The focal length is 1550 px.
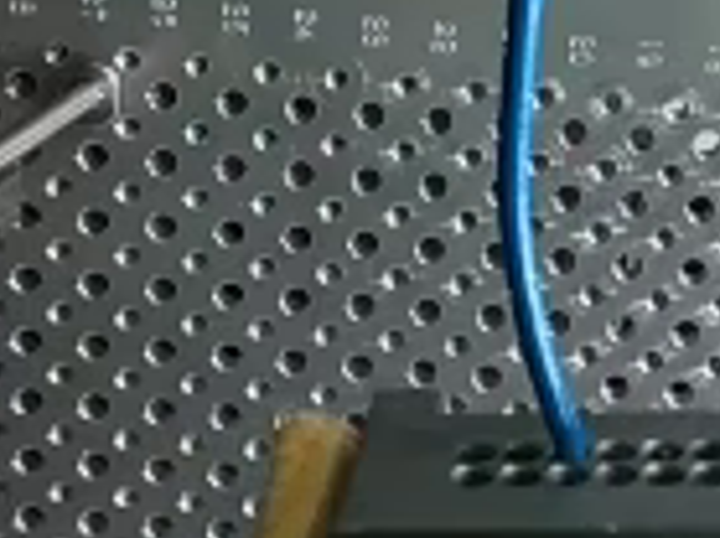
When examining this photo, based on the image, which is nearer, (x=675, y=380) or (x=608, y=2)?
(x=608, y=2)

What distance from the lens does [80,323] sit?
0.49 metres

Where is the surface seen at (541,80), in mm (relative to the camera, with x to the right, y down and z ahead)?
(52, -55, 448)

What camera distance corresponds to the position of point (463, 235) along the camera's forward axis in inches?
18.38

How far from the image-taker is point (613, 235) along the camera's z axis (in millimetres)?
461

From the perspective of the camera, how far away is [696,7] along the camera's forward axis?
43.6cm

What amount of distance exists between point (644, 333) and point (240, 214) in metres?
0.13

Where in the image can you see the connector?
(613,488)

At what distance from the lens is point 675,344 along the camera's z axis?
46.9cm

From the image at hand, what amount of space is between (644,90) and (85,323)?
7.21 inches

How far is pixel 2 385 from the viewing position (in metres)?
0.50

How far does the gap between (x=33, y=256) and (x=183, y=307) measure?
0.05m

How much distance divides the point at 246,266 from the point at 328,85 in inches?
2.43

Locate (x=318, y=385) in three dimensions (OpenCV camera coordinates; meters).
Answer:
(-0.012, 0.036, 0.488)

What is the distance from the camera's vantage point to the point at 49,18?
1.519 feet

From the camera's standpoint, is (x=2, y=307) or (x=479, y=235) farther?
(x=2, y=307)

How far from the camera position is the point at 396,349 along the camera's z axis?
483 millimetres
